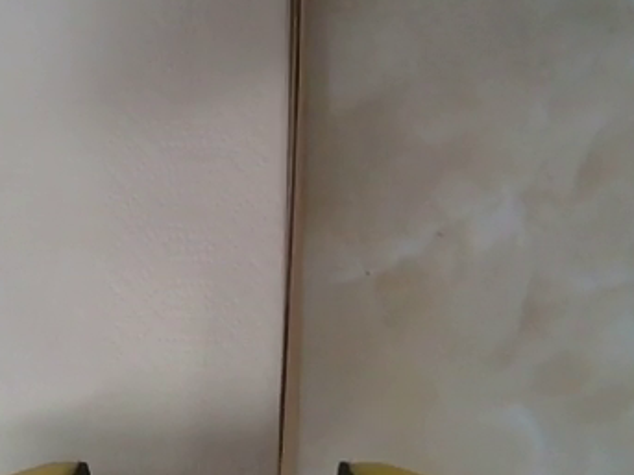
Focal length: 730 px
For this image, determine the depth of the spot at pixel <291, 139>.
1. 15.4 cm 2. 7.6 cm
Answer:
1
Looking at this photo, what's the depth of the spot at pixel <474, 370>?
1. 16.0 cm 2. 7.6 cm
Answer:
1
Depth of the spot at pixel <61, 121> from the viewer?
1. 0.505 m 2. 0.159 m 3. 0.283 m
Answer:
2
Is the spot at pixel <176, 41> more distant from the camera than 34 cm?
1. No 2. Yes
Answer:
1
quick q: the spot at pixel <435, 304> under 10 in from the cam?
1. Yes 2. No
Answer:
1
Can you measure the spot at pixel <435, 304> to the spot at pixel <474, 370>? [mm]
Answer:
16 mm
